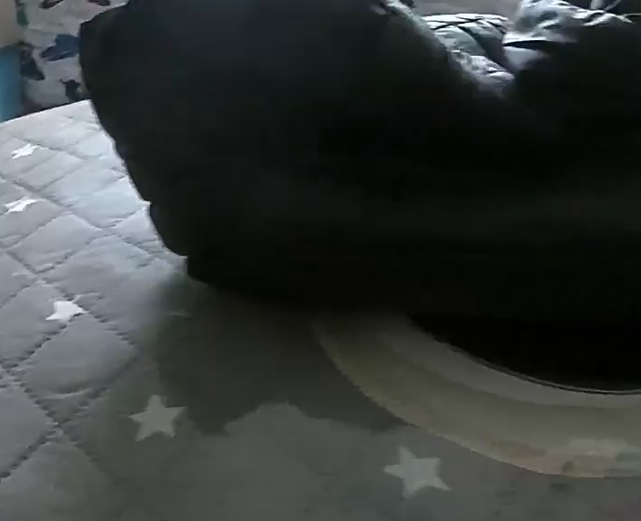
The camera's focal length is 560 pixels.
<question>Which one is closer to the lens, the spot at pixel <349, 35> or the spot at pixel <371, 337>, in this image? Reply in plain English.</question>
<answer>That would be the spot at pixel <349, 35>.</answer>
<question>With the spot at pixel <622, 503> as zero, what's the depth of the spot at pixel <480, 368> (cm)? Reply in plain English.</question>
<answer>I'd say 6.4 cm.</answer>
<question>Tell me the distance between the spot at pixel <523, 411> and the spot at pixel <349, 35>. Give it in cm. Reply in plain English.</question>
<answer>Looks like 17.9 cm.</answer>
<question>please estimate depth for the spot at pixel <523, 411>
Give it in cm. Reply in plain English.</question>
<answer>Roughly 23.2 cm from the viewpoint.</answer>
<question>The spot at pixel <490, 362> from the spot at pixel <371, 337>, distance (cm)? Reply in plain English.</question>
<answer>I'd say 6.0 cm.</answer>
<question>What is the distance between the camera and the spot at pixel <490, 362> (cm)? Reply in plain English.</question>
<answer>25.7 cm, roughly.</answer>
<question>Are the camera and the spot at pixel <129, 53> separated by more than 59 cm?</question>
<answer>nope</answer>
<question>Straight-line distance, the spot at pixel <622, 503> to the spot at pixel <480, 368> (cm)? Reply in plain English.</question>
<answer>9.3 cm or so.</answer>
